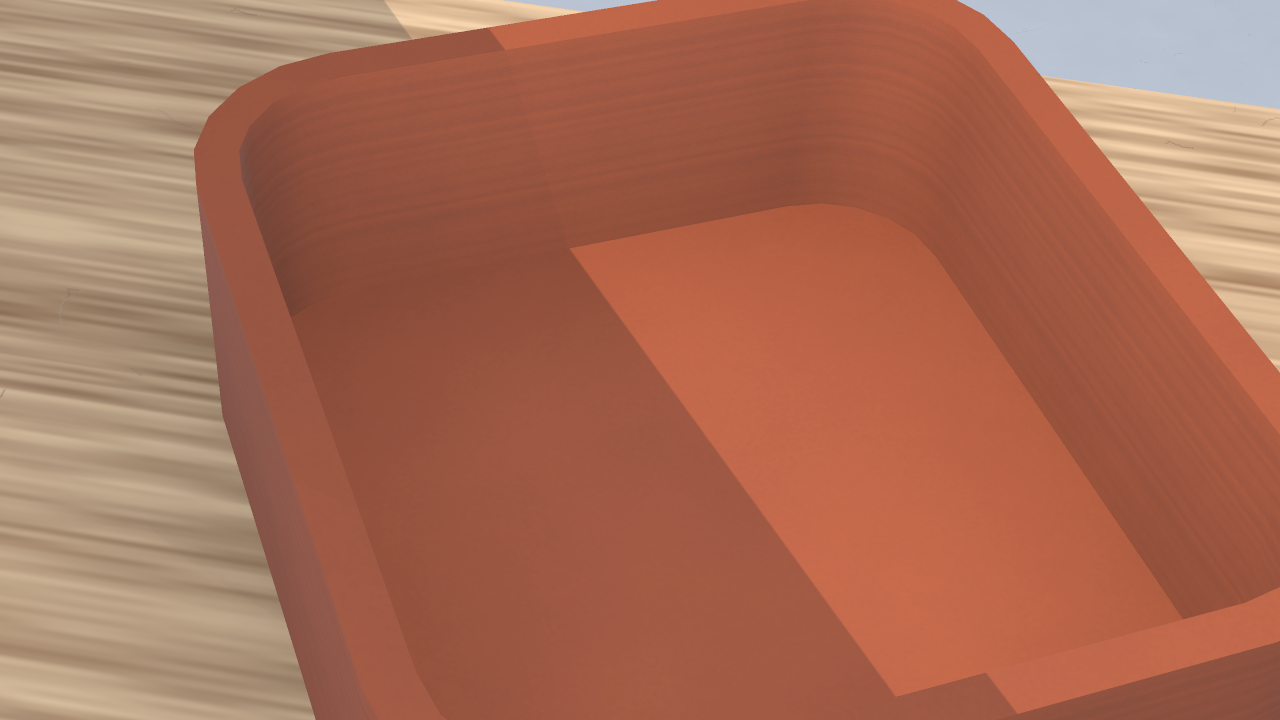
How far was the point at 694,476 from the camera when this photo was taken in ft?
1.027

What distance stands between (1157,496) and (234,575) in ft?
0.429

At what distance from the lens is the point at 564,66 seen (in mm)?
322

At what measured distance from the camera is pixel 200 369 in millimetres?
328

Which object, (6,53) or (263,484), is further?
(6,53)

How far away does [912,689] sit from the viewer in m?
0.287

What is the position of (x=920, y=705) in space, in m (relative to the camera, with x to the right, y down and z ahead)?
(0.031, 0.038, 0.233)

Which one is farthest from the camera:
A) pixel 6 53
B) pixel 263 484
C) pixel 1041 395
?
pixel 6 53

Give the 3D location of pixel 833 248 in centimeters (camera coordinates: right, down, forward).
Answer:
(3.2, -1.9, 35.2)

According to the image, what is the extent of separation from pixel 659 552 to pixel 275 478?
60 millimetres

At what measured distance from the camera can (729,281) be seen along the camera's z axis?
0.345 meters

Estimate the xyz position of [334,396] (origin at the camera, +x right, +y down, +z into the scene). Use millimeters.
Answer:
(-46, 6, 321)

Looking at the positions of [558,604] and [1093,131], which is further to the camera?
[1093,131]

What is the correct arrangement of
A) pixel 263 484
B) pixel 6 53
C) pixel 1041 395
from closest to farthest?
1. pixel 263 484
2. pixel 1041 395
3. pixel 6 53

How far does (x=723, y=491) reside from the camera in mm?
311

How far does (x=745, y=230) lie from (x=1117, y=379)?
0.076 meters

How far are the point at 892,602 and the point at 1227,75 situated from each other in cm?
135.9

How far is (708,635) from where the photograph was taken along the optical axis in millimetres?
292

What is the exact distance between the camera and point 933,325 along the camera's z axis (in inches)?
13.38

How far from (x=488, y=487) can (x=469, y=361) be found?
0.087 ft

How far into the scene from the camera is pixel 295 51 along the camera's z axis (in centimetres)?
38.8

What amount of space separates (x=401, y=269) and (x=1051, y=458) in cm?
10.6
